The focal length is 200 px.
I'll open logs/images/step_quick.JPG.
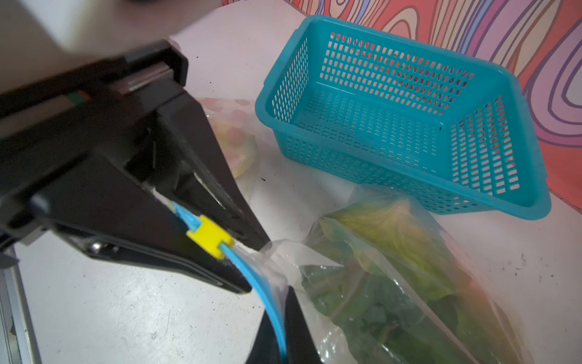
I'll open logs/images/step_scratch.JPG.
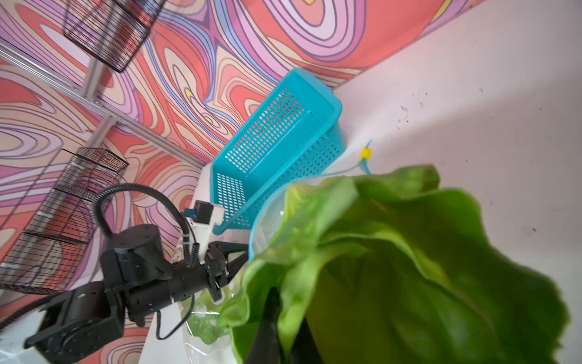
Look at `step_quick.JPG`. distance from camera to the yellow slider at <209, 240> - 82 mm
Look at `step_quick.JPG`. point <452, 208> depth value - 291 mm
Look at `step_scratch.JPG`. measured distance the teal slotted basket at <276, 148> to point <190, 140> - 447 mm
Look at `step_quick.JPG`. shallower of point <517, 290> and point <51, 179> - point <51, 179>
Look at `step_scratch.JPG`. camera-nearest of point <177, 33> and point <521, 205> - point <521, 205>
